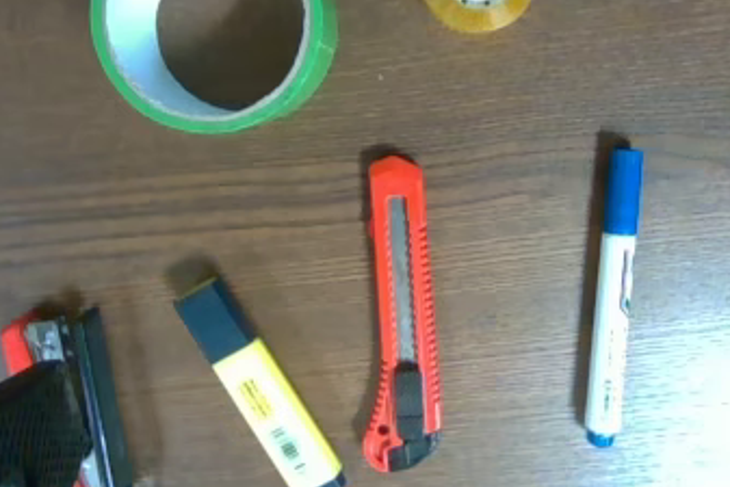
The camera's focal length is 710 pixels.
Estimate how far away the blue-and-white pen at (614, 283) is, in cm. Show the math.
True size ≈ 13.8 cm
Edge pixels: (600, 446), (626, 149)
Size in the image = √((626 - 600)² + (446 - 149)²) = 298 px
Depth = focal length × true size / size in the image = 710 × 13.8 / 298 = 32.9 cm
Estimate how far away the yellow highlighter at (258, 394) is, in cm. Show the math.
True size ≈ 2.5 cm
Edge pixels: (239, 407), (284, 378)
Size in the image = √((284 - 239)² + (407 - 378)²) = 54 px
Depth = focal length × true size / size in the image = 710 × 2.5 / 54 = 32.9 cm
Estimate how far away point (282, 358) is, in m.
0.333
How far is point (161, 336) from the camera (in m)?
0.332
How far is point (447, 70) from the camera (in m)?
0.321
